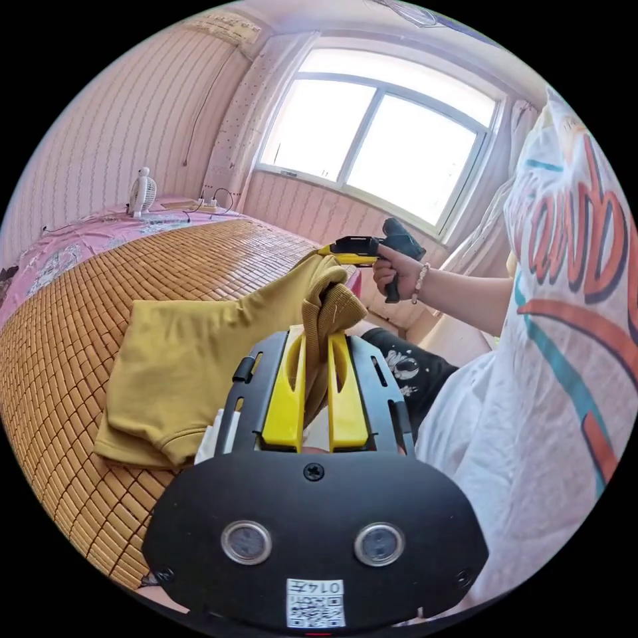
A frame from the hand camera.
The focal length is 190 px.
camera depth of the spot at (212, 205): 114.2 cm
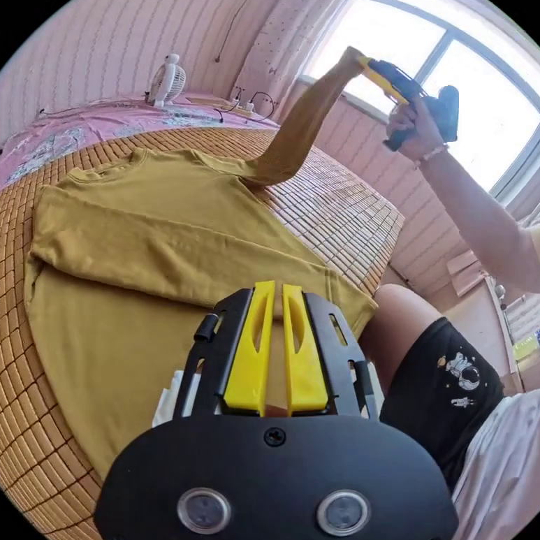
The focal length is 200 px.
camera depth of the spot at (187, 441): 4.0 cm
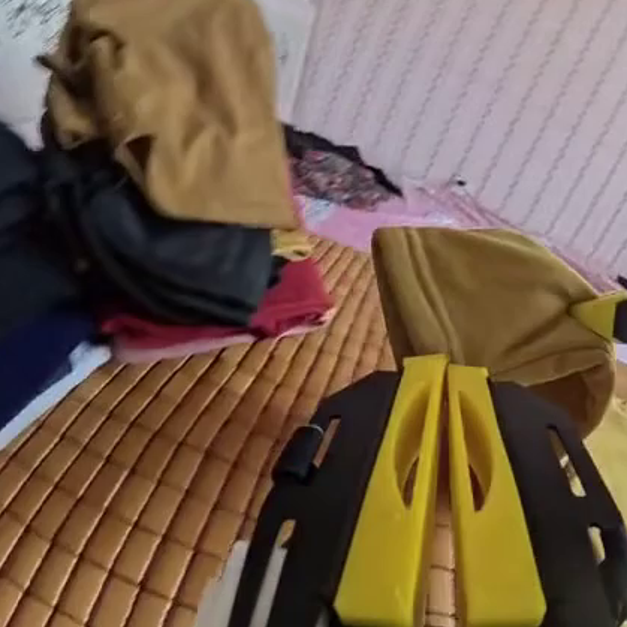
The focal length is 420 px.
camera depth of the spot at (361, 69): 183.0 cm
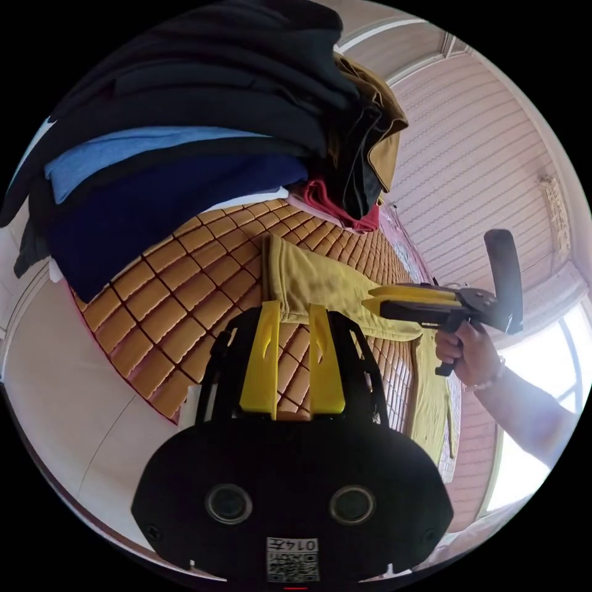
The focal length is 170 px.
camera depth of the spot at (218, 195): 15.2 cm
